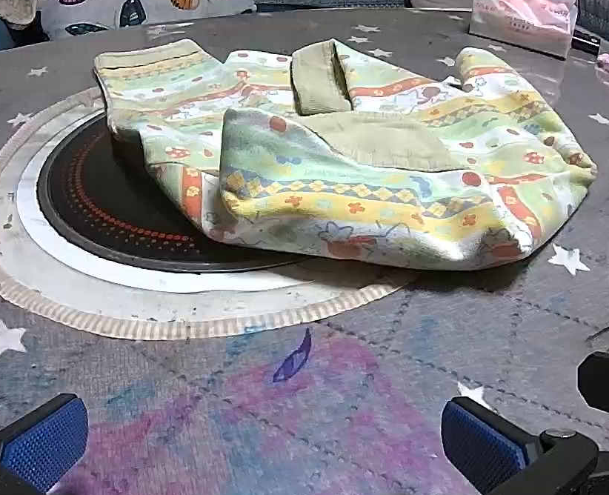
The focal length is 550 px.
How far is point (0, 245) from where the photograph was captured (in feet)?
0.87

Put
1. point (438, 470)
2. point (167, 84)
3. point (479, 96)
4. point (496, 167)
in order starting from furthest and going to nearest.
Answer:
point (167, 84), point (479, 96), point (496, 167), point (438, 470)

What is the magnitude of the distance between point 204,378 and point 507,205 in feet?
0.58

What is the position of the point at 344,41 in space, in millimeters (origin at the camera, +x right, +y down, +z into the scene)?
(43, -211, 541)

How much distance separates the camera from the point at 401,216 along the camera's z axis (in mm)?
241

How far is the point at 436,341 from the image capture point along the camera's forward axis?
22.4 centimetres

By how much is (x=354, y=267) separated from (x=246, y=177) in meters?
0.07

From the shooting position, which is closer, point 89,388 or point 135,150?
point 89,388

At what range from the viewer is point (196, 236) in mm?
279

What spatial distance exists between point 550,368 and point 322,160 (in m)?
0.14

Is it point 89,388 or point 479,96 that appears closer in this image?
point 89,388

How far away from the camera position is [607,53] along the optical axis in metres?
0.61

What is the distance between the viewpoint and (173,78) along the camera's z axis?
0.45 m

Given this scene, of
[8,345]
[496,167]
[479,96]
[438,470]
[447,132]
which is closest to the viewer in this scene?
[438,470]

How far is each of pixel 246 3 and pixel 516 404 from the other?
1589 millimetres

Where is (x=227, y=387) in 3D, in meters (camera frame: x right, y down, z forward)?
(-0.029, 0.052, 0.202)

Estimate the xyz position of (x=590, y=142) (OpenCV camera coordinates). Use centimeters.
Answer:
(22.7, -8.3, 38.9)

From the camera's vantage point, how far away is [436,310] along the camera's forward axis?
0.24 m

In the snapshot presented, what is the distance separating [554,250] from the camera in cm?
27.7

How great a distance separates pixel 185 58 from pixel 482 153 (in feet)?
0.94

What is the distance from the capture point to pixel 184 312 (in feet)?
0.77

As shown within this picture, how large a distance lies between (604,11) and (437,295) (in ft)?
7.58
